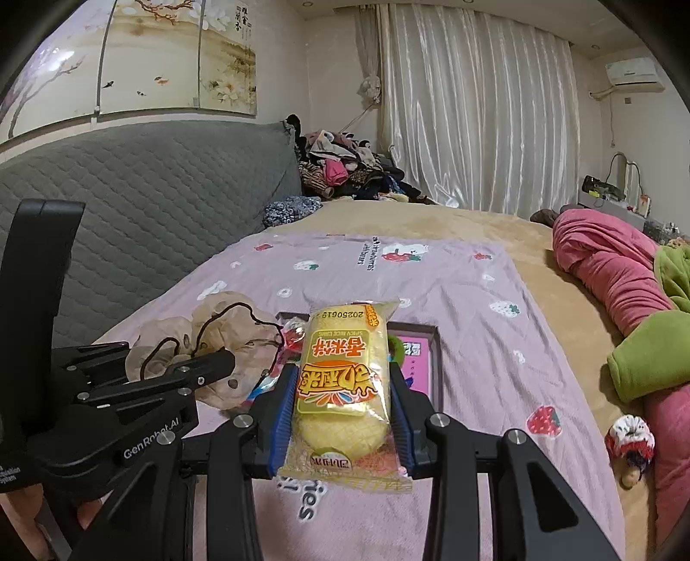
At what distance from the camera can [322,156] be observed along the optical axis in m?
1.716

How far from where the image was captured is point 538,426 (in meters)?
0.268

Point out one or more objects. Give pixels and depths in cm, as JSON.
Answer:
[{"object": "rice-cake packet", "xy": [342, 379], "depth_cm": 10.0}]

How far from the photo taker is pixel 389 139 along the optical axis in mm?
2139

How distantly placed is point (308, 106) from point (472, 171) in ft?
5.771

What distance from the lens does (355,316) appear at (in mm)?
125

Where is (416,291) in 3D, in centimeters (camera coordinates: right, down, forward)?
(16.8, -2.3, 59.0)

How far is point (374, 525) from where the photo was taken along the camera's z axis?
0.659 feet

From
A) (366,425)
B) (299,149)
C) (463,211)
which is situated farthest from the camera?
(299,149)

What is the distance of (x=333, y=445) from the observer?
0.083m

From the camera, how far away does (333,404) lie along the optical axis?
0.093 meters

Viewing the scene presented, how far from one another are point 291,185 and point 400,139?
1.294 m

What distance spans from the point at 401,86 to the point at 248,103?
4.722 ft

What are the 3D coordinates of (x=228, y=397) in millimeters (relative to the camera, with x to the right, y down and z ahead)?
(-75, 63, 155)

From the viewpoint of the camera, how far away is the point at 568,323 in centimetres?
45.4

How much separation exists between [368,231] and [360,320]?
953mm

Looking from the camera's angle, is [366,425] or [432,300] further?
[432,300]

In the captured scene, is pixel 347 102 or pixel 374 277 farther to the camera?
pixel 347 102
